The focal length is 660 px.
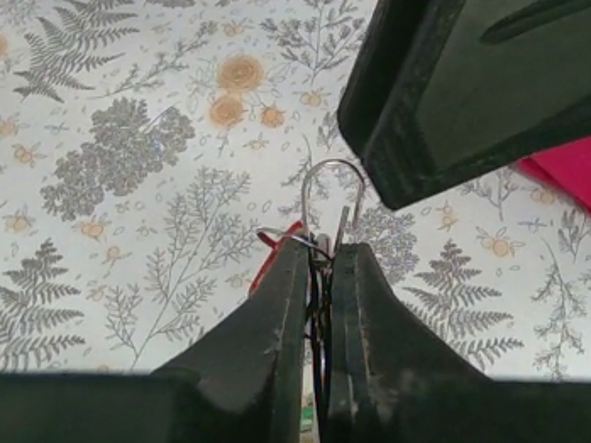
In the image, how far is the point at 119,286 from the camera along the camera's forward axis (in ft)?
1.593

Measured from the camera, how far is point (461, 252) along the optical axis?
0.477m

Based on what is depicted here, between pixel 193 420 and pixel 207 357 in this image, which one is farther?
pixel 207 357

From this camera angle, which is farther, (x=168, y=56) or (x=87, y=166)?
(x=168, y=56)

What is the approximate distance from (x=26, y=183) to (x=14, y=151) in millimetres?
35

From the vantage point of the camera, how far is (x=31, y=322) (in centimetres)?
47.8

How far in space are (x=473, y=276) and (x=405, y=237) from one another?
56 millimetres

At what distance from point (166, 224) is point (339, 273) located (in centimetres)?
40.0

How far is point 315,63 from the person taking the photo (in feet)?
1.858

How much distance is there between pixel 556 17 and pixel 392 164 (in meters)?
0.038

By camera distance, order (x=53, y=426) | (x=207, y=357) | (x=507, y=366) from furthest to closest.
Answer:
(x=507, y=366)
(x=207, y=357)
(x=53, y=426)

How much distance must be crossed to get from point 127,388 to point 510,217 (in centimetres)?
48.3

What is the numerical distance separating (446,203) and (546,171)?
0.081 m

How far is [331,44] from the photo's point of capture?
57.4 centimetres

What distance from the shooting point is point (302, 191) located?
509 mm

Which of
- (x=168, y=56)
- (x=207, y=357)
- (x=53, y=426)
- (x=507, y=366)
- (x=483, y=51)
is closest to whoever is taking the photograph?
(x=53, y=426)

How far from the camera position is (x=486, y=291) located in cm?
46.2

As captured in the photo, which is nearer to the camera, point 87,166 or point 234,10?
point 87,166

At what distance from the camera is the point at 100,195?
52.1cm

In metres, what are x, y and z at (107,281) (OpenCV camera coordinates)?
(-0.135, 0.042, 0.487)

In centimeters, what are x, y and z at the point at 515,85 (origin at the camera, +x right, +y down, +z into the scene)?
(3.9, -2.4, 11.4)

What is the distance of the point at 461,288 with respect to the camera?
1.524ft

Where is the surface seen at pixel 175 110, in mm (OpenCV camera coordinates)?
(-100, -93, 553)
